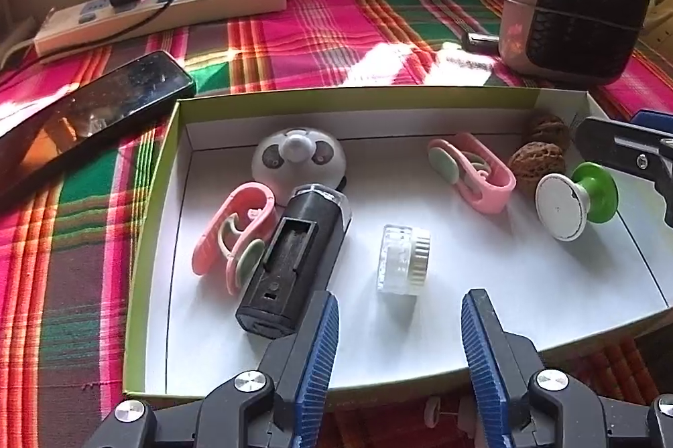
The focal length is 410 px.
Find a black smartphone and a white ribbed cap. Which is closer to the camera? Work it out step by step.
Black smartphone: pixel (84, 120), depth: about 20.3 cm
White ribbed cap: pixel (403, 259), depth: about 15.2 cm
Compare the depths: 15.2 < 20.3
Answer: white ribbed cap
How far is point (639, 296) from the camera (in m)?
0.18
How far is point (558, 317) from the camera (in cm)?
17.0
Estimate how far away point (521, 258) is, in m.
0.19
